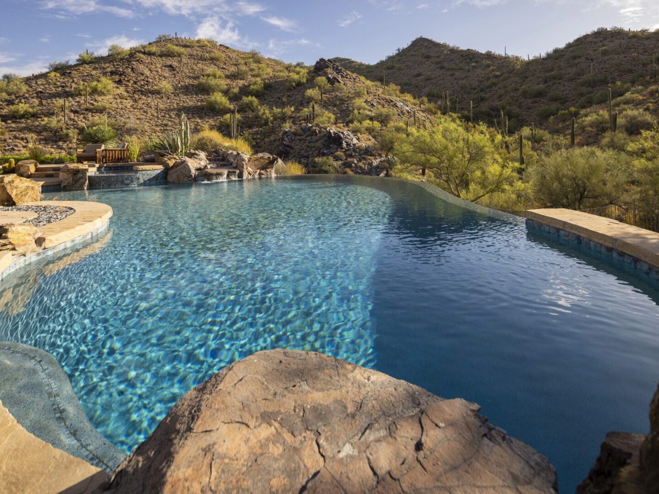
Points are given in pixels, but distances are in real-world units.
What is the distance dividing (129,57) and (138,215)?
1376 inches

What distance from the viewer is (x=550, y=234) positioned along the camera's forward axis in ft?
21.9

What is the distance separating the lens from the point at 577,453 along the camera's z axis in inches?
83.9

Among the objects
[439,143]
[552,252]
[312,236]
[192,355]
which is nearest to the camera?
[192,355]

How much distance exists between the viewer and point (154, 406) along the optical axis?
2.56 m

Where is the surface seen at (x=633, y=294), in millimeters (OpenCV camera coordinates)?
(3302, 520, 4219)

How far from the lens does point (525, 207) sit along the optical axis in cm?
1147

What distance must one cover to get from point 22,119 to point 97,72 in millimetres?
10794

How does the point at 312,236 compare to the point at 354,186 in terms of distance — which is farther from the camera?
the point at 354,186

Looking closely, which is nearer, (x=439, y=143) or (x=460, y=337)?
(x=460, y=337)

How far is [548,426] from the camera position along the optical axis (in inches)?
91.2

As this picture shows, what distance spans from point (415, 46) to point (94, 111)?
38788 mm

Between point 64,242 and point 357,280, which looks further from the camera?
point 64,242

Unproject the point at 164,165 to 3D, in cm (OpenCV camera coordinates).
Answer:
(-707, -348, 1611)

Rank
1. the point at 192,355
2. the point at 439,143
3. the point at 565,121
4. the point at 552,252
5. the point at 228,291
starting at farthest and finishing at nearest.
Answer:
1. the point at 565,121
2. the point at 439,143
3. the point at 552,252
4. the point at 228,291
5. the point at 192,355

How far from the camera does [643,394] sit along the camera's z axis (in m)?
2.58

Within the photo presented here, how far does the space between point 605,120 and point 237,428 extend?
25605 mm

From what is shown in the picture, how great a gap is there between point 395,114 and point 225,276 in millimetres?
25826

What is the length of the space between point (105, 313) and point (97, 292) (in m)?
0.66

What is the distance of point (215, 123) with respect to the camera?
27352mm

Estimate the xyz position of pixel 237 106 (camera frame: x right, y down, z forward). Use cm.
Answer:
(-723, -1104, 2963)

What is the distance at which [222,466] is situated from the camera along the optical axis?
44.0 inches

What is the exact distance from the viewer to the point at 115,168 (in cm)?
1547
